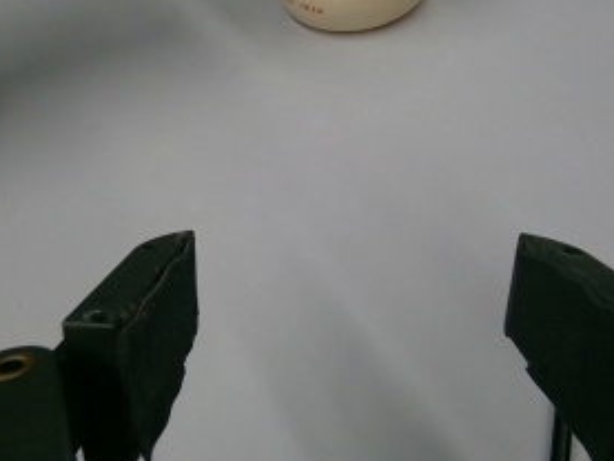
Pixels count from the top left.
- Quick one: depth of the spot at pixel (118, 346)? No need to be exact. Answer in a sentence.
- The distance from the camera to the spot at pixel (118, 346) is 67 millimetres.
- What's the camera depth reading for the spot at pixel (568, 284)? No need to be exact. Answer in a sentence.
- The distance between the lens and the spot at pixel (568, 284) is 82 millimetres.
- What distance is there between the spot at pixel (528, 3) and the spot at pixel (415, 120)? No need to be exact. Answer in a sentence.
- The spot at pixel (415, 120) lies at a distance from the spot at pixel (528, 3) of about 131 millimetres.
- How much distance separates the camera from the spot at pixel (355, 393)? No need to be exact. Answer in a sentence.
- The spot at pixel (355, 393) has a depth from the camera of 180 millimetres.
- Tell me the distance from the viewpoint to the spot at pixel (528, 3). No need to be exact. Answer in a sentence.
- In this image, the depth of the spot at pixel (528, 3) is roughly 308 millimetres.
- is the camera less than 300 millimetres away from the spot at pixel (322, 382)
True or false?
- True.
